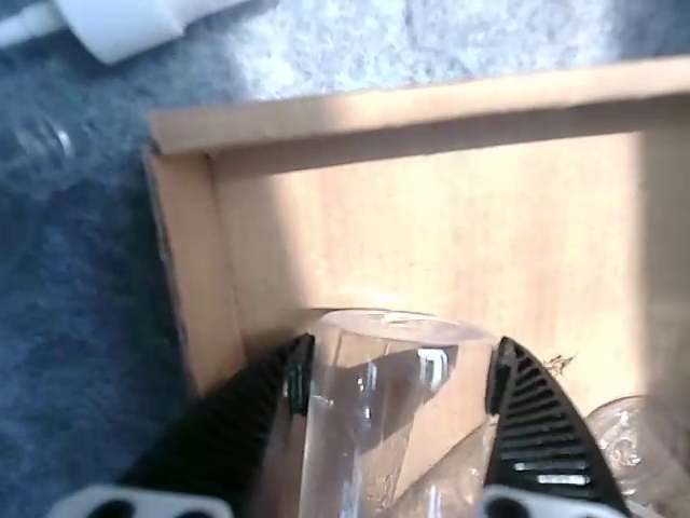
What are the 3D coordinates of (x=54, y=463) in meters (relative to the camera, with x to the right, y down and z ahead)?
(-0.084, 0.057, 0.135)

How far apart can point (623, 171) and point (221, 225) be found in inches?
4.06

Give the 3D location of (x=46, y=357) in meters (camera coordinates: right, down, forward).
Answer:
(-0.080, 0.025, 0.125)

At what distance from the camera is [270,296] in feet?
0.414

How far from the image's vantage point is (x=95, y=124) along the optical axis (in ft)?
0.360

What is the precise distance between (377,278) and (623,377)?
84 mm

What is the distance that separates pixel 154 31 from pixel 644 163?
4.68 inches

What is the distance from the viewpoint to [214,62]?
10.9 centimetres

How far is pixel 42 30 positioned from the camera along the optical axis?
0.093 m

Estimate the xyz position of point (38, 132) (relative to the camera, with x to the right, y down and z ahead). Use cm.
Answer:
(-7.1, -2.8, 10.9)

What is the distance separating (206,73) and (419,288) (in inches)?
2.90

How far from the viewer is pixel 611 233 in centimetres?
13.2

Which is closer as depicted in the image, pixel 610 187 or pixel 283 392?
pixel 283 392

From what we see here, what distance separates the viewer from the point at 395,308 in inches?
5.10

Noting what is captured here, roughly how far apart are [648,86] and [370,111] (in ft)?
0.152

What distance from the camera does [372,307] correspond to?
0.129 metres

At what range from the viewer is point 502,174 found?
0.123 m

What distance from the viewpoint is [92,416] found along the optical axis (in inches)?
5.20

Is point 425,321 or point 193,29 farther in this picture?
point 425,321

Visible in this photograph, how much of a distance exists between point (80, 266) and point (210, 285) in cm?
3.6
